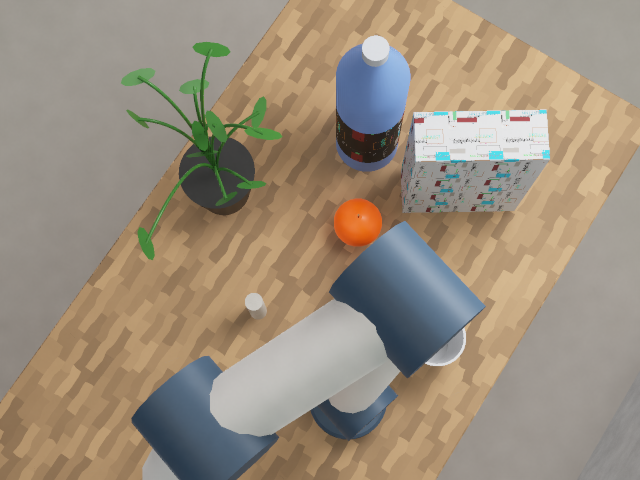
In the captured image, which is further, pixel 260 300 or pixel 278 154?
pixel 278 154

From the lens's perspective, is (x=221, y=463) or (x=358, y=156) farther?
(x=358, y=156)

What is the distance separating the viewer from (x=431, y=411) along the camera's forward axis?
1.26 m

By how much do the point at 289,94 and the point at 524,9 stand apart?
119.4cm

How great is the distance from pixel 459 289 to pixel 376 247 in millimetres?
66

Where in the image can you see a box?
(472, 160)

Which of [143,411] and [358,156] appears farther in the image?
[358,156]

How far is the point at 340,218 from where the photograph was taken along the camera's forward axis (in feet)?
4.18

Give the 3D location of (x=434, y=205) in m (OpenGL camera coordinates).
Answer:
(0.155, 0.047, -1.292)

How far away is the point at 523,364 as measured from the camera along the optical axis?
7.107 feet

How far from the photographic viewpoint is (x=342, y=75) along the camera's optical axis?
1.11 metres

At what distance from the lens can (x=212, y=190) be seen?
4.090 ft

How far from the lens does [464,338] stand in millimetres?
1203

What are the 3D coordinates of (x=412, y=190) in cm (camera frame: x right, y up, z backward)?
(11.8, 6.3, -122.1)

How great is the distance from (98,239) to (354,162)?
109.8 centimetres

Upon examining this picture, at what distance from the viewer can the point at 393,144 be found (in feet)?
4.18

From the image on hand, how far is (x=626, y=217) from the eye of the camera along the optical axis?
2.24m

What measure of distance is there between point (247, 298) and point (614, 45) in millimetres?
1487
